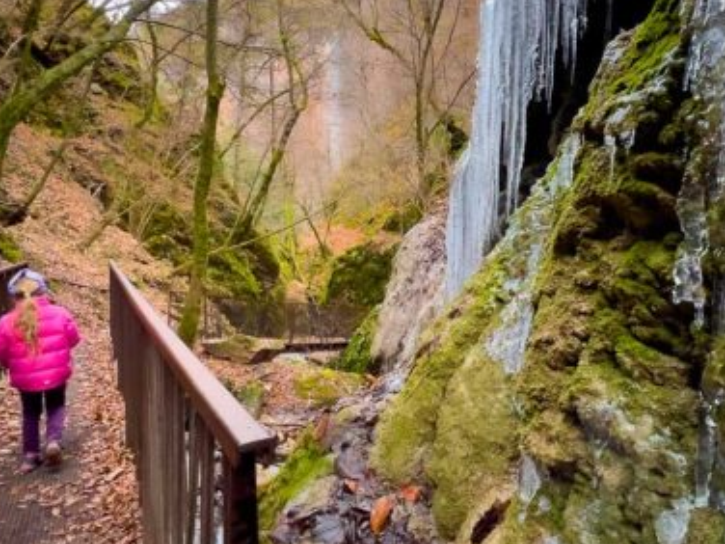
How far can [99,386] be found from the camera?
750 centimetres

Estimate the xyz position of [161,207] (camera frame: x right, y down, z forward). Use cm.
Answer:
(-561, -193, 1802)

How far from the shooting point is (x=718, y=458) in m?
2.16

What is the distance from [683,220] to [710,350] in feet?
2.00

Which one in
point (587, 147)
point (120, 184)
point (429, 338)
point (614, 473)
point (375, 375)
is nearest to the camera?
point (614, 473)

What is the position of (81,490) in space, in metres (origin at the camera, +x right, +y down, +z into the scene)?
(-1.98, 1.58, 4.81)

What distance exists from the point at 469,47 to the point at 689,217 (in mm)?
17036

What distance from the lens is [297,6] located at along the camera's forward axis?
15.9 meters

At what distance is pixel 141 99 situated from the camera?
19.2m

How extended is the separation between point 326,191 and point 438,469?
2340 centimetres

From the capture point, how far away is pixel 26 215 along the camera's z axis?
14103 mm

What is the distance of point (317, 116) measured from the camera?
29.2 metres

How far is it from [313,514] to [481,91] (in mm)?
4650

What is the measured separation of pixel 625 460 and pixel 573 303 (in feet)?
2.89

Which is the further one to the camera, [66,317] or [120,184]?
[120,184]

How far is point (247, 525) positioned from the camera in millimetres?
1507

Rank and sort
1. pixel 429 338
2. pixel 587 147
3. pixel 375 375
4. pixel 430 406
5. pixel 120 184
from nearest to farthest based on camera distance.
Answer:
pixel 587 147
pixel 430 406
pixel 429 338
pixel 375 375
pixel 120 184

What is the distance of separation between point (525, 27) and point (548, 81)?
0.56 m

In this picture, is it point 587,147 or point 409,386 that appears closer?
point 587,147

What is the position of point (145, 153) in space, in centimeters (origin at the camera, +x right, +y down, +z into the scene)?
(-564, -325, 1673)

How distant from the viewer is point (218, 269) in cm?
1850

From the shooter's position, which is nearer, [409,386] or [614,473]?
[614,473]

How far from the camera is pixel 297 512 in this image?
3951 mm
